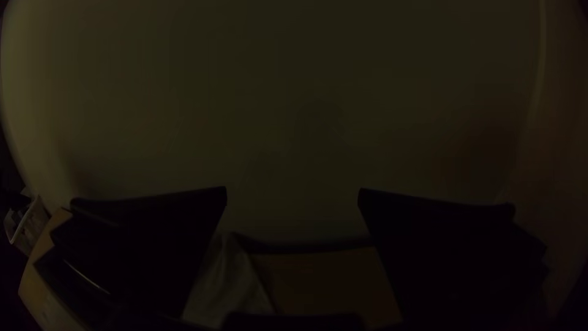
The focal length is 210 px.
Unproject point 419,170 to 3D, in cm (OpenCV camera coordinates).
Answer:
(20.7, 4.9, 29.6)

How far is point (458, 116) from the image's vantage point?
0.253m

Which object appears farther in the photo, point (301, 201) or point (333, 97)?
point (301, 201)

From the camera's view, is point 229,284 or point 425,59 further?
point 229,284

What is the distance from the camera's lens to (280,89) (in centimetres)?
23.9

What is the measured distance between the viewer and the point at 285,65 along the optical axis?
0.740 ft

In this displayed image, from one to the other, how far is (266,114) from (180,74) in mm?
121

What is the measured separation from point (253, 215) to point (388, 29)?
0.335 m

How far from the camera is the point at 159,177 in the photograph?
30.0 centimetres

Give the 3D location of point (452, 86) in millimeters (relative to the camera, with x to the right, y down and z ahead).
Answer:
(228, -76, 231)

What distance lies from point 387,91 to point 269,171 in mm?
190

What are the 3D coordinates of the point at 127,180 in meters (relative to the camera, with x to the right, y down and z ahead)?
(-0.320, 0.078, 0.308)

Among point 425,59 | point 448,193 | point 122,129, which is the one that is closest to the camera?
point 425,59

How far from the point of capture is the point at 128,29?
189mm

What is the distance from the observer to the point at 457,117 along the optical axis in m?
0.253

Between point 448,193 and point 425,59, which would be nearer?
point 425,59

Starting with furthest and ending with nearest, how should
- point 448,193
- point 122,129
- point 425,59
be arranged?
point 448,193, point 122,129, point 425,59

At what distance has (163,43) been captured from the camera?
0.672ft

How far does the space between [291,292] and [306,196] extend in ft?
0.521

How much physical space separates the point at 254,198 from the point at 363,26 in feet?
0.923

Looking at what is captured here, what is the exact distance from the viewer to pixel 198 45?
21.0 cm

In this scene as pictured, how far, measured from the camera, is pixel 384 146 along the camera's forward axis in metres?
0.275

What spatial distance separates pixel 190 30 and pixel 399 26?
9.65 inches
